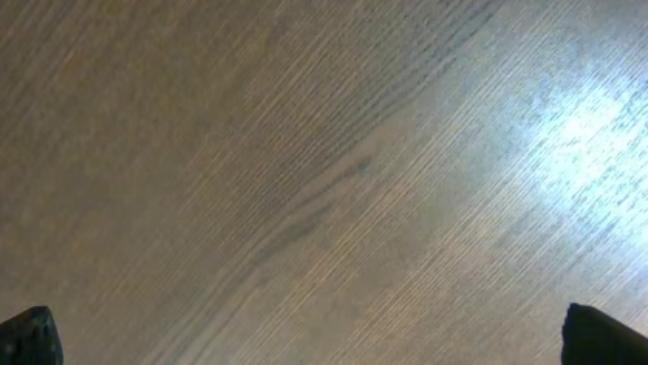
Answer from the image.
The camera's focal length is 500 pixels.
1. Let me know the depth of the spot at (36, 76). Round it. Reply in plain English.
I'd estimate 26 cm.
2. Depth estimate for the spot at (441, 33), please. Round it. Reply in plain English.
Depth: 28 cm.
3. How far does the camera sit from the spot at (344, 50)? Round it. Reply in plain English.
Its depth is about 28 cm.
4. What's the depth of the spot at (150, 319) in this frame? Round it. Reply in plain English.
It's 31 cm away.
